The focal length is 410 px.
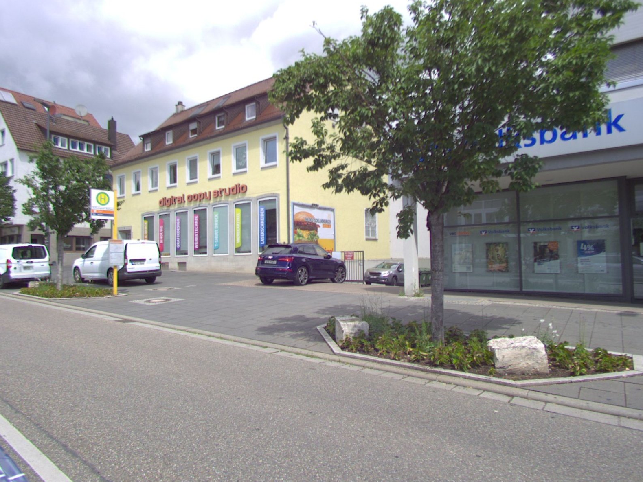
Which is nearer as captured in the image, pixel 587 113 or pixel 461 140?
pixel 587 113

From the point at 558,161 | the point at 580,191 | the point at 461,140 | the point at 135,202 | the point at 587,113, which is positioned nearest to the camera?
the point at 587,113

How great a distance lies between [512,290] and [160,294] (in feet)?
35.0

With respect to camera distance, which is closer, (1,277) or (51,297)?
(51,297)

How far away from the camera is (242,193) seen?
21.6 meters

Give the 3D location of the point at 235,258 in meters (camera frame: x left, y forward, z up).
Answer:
(4.70, 21.79, -0.91)

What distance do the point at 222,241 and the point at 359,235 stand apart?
826 cm

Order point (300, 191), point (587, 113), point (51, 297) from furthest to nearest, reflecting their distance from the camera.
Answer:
point (300, 191)
point (51, 297)
point (587, 113)

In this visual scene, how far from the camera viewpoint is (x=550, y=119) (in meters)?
5.10

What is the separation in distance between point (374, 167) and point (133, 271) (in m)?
12.4

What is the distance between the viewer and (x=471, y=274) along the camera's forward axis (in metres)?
12.5

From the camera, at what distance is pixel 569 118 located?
5.14 metres

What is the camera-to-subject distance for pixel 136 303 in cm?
1104

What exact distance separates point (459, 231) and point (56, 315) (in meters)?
32.5

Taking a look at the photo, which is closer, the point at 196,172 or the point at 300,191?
the point at 300,191

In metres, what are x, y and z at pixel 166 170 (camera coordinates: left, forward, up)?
(9.95, 25.61, 4.41)

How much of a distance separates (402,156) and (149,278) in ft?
46.8

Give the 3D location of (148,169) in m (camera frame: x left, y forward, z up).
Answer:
(11.63, 26.79, 4.67)

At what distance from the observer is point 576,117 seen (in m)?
4.90

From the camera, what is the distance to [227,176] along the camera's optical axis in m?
22.3

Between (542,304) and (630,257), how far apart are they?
9.39 ft

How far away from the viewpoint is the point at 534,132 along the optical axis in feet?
16.3

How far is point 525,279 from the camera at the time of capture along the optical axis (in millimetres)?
11611
